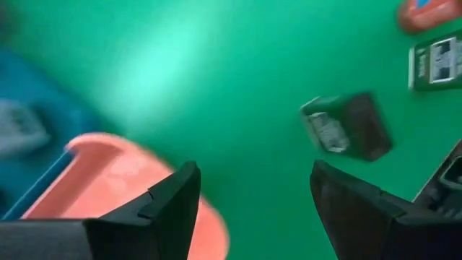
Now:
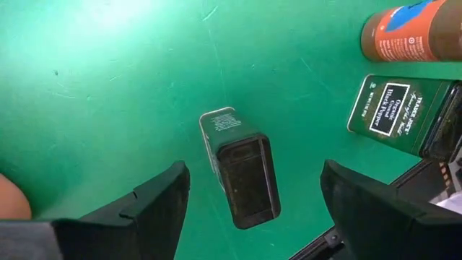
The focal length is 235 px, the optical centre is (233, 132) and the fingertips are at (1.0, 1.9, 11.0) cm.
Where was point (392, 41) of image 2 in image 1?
[425, 13]
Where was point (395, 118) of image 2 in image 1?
[451, 65]
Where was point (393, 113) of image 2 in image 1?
[448, 62]
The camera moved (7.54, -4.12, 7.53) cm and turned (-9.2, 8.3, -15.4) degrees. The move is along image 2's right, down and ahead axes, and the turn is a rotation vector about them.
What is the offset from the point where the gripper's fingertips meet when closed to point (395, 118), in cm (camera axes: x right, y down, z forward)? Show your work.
Same point in image 1: (451, 65)
Lens distortion: small
Without the rotation = (451, 65) rotated by (9.2, -8.3, 15.4) degrees = (415, 86)
Disparity in y = 86 − 118 = -32 px
Pixels from centre = 86 − 132 = -46 px
Depth = (focal length × move down − pixels from centre × move ahead) ÷ disparity = (235 × (-4.12) − (-46) × 7.53) ÷ (-32) = (-968.2 − (-346.38)) ÷ (-32) = -621.82 ÷ (-32) = 19.4 cm
Right of the camera ≈ 13.6 cm
Down from the camera ≈ -1.1 cm
From the fingertips = (right, down, depth) − fingertips = (13.6, -1.1, 19.4) − (1.0, 1.9, 11.0) = (12.6, -3.0, 8.4) cm
Would closing now pinch that exact spot? no
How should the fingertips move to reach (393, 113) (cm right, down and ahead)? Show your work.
Same point in image 1: (448, 62)
Lens distortion: small
Without the rotation = (448, 62) rotated by (9.2, -8.3, 15.4) degrees = (414, 82)
Disparity in y = 82 − 113 = -31 px
Pixels from centre = 82 − 132 = -50 px
Depth = (focal length × move down − pixels from centre × move ahead) ÷ disparity = (235 × (-4.12) − (-50) × 7.53) ÷ (-31) = (-968.2 − (-376.5)) ÷ (-31) = -591.7 ÷ (-31) = 19.1 cm
Right of the camera ≈ 13.2 cm
Down from the camera ≈ -1.5 cm
From the fingertips = (right, down, depth) − fingertips = (13.2, -1.5, 19.1) − (1.0, 1.9, 11.0) = (12.2, -3.4, 8.1) cm
Would closing now pinch that exact spot? no
